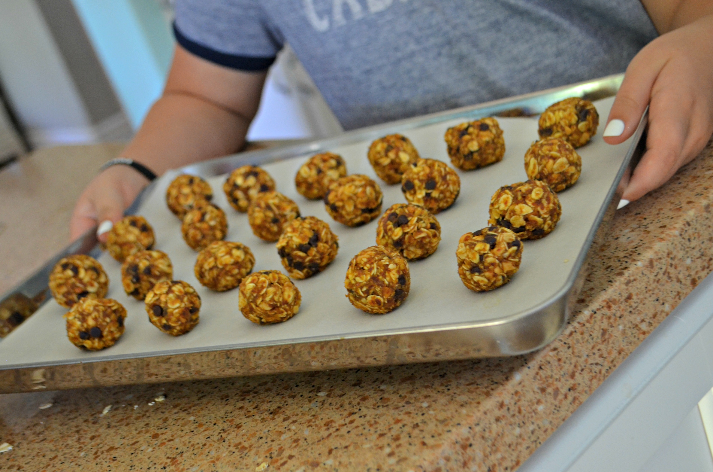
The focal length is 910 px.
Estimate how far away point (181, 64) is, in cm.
95.0
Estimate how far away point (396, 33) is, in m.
0.84
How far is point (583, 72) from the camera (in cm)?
80.4
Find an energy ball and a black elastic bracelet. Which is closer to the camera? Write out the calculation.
Energy ball: at (377, 280), depth ≈ 56.7 cm
Black elastic bracelet: at (130, 164), depth ≈ 86.3 cm
Comparison: 56.7 < 86.3
Answer: energy ball
